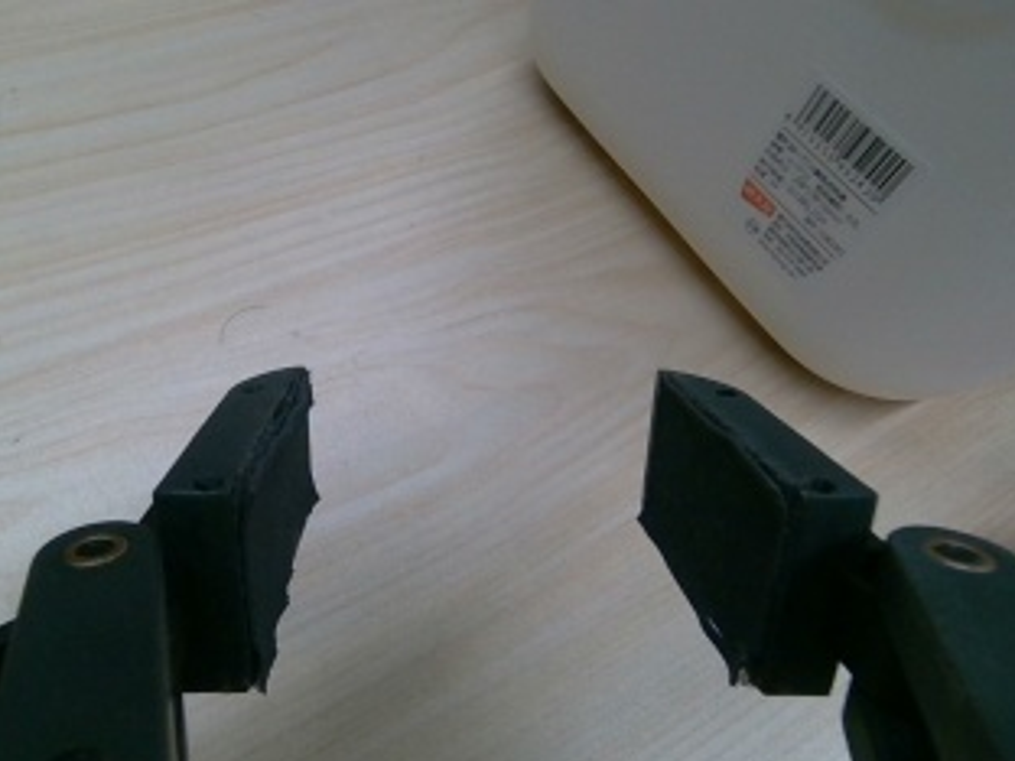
What would you say the width of the white sticker is?
0.033 m
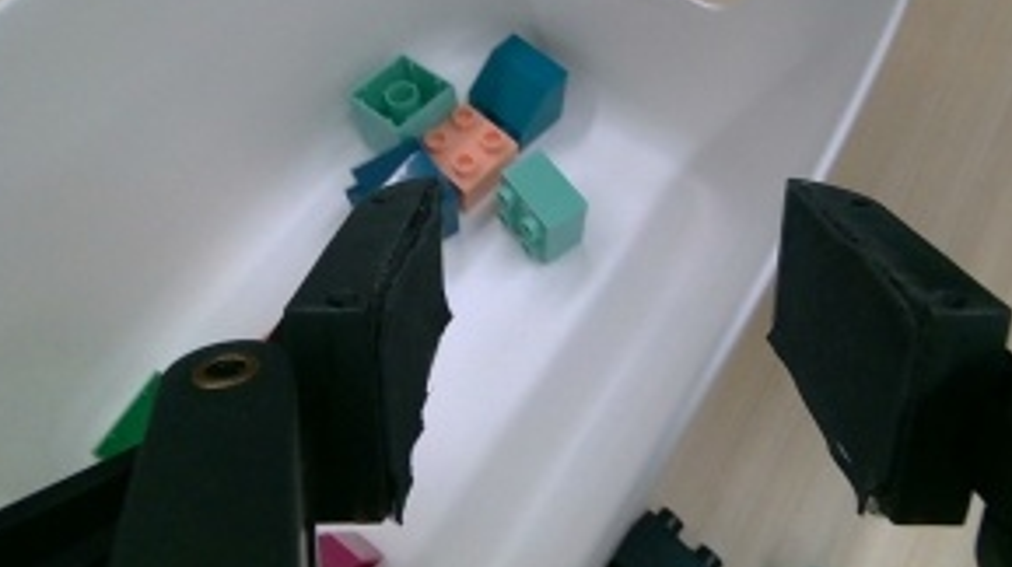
What would you say the width of the small teal plastic building block at pixel (541,204) is?
0.028 m
